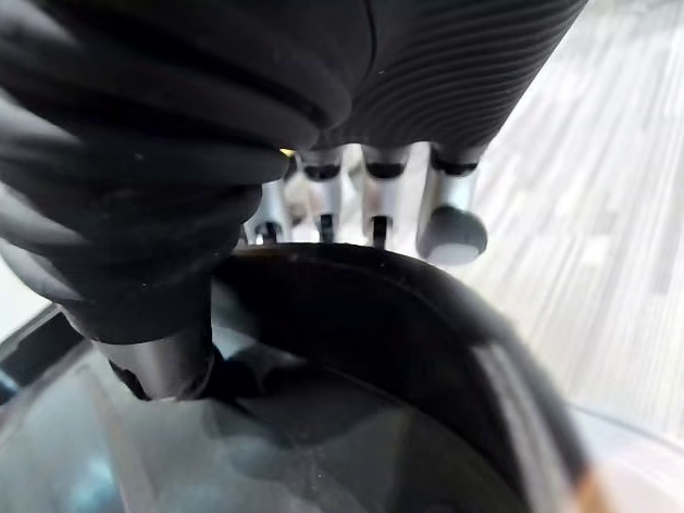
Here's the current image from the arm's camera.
Input: depth of point (444, 166)
Answer in inches.
Output: 3.5 in
Input: Can you estimate how far point (375, 400) is from point (21, 395) (inches)?
Output: 6.6 in
Input: Let me know the depth of point (134, 349). Answer in inches.
Output: 2.3 in
